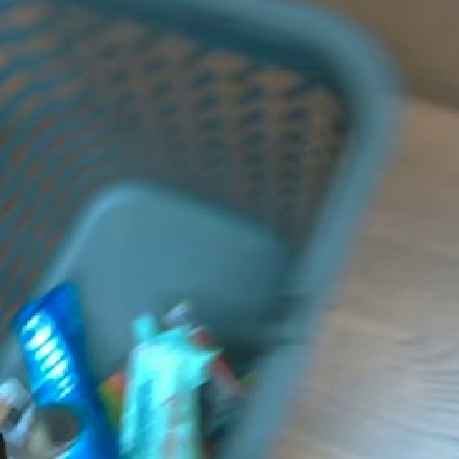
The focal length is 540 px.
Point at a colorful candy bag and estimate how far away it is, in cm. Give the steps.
Position in the image: (169, 363)
Endpoints: (125, 400), (197, 408)
Apparent size = √((197 − 125)² + (408 − 400)²) = 72 px
Physical size ≈ 5.8 cm
Distance from the camera = focal length × physical size ÷ apparent size = 540 × 5.8 ÷ 72 = 43.5 cm
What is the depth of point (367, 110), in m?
0.264
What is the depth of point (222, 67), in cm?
33.9
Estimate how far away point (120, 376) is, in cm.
46.2
